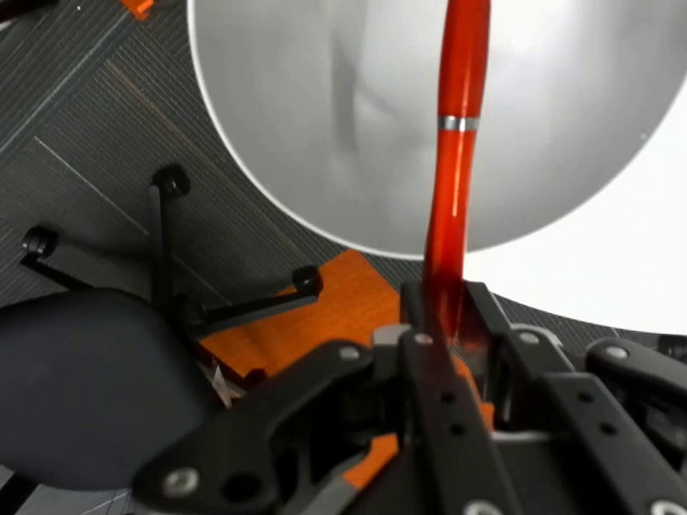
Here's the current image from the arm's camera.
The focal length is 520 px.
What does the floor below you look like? The floor is dark grey with a pattern of fine lines, like office carpet.
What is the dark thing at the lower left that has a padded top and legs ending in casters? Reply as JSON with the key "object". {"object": "office chair"}
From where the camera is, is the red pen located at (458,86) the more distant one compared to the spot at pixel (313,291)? no
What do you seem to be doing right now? I seem to be holding an item in my gripper, perhaps to move it or put it down.
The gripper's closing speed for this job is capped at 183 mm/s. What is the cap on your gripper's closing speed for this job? 183 mm/s
